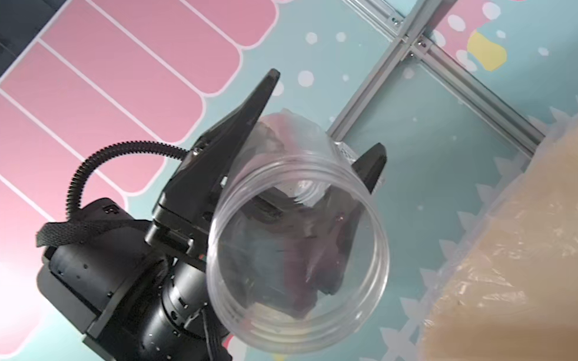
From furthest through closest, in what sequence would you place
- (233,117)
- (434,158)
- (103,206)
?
(434,158) > (103,206) > (233,117)

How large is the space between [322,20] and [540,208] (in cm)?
56.0

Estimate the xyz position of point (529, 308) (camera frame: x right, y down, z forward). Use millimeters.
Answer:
(170, 85, 262)

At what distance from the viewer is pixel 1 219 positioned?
2.377 feet

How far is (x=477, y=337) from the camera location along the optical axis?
271mm

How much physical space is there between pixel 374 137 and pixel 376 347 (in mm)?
351

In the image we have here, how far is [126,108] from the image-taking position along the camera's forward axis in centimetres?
73.1

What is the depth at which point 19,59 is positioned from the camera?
741 millimetres

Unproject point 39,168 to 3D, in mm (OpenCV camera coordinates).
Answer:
(-422, -19, 728)

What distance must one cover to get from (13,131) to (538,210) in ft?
2.638

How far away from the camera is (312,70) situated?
72.3 cm

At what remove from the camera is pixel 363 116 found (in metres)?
0.717

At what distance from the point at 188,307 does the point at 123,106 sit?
1.820ft

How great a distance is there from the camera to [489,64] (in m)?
0.629

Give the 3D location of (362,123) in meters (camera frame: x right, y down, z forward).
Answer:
(0.139, -0.099, 0.716)

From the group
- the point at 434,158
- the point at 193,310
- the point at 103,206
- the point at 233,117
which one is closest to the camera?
the point at 233,117

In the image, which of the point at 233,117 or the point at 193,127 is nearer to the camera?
the point at 233,117

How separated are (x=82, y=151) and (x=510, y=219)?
690mm

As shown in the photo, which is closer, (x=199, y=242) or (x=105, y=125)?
(x=199, y=242)

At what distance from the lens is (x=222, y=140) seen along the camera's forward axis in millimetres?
208

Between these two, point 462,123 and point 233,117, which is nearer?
point 233,117

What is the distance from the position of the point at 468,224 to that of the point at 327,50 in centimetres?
39.9

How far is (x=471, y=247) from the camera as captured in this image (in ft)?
0.970
